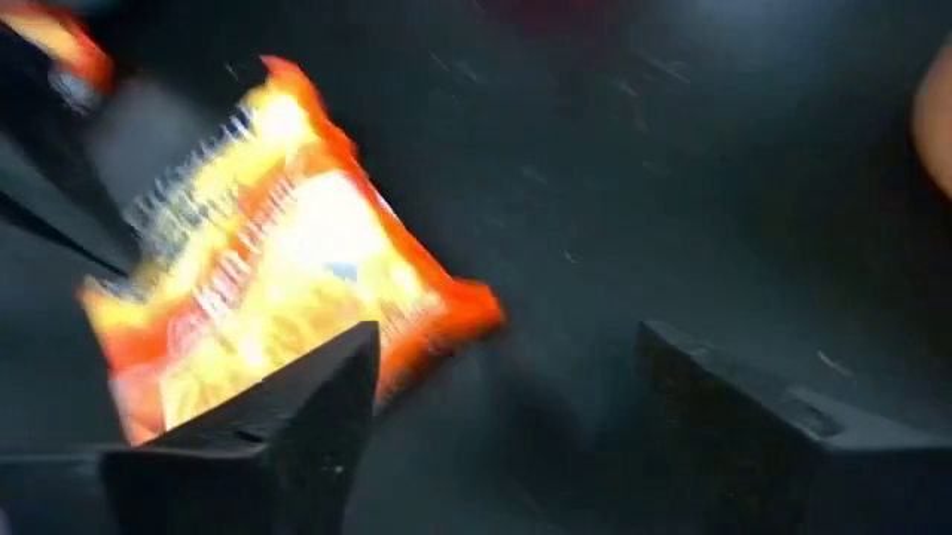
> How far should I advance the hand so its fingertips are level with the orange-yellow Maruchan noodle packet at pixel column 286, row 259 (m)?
0.047 m
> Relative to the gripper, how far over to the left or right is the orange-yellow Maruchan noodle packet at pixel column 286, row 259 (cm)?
6.9 cm to the left
